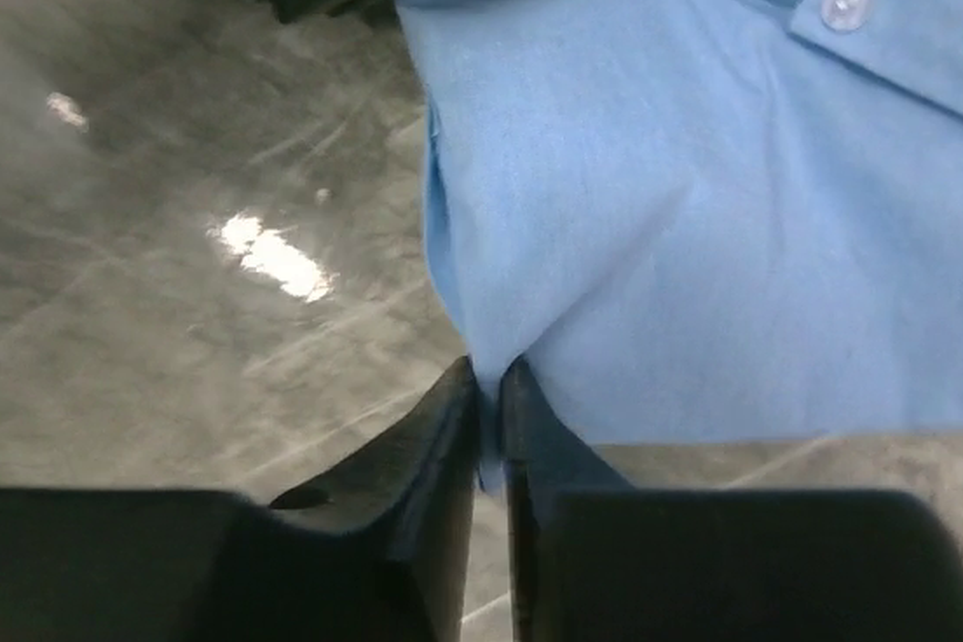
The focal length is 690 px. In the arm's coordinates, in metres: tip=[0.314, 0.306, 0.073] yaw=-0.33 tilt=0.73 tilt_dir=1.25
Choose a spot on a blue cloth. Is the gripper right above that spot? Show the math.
Blue cloth: pixel (742, 218)
Going straight down, the gripper lands at: (492, 362)
Offset right in the picture ≈ 0.063 m
Offset up in the picture ≈ 0.032 m
Picture right, in the arm's axes = (cos(yaw), sin(yaw)) = (cos(-0.33), sin(-0.33)) = (0.946, -0.324)
Picture up, in the arm's axes = (-sin(yaw), cos(yaw)) = (0.324, 0.946)
Move = offset right × picture right + offset up × picture up = 0.063 × (0.946, -0.324) + 0.032 × (0.324, 0.946) = (0.070, 0.010) m
Target = tip + move = (0.314, 0.306) + (0.070, 0.010) = (0.384, 0.316) m
Length of the move = √(0.070² + 0.010²) = 0.071 m
Lined up (within 0.02 m)? 0.071 ≥ 0.02, so no
